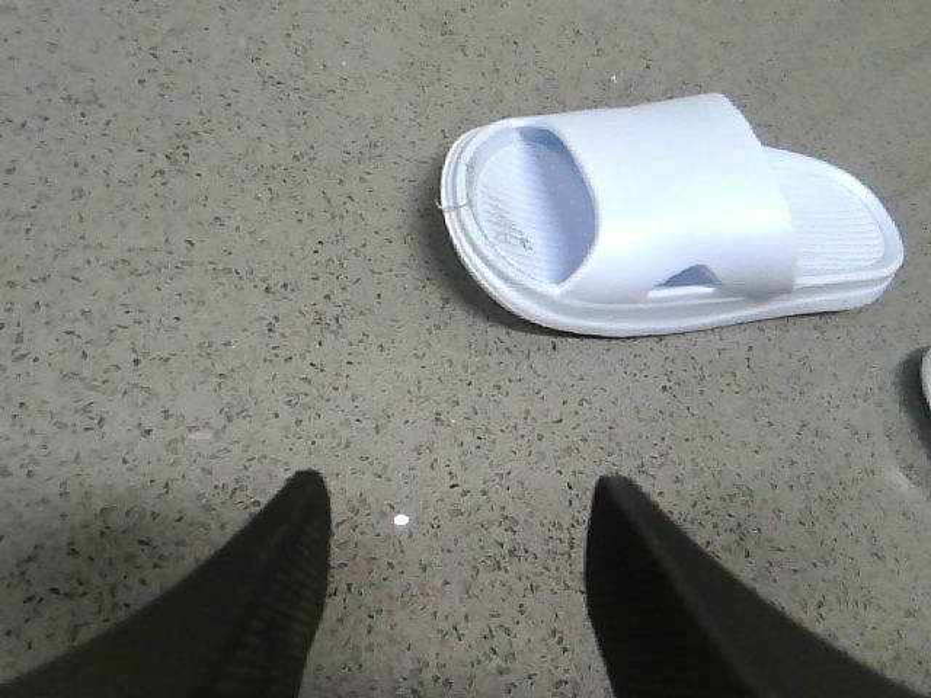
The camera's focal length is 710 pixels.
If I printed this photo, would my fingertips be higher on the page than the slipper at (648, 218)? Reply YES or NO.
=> NO.
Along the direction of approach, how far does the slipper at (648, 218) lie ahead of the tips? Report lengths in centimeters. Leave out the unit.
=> 14.5
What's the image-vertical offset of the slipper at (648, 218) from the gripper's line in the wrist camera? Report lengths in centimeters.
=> up 1.8
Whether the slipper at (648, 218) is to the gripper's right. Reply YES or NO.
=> YES.
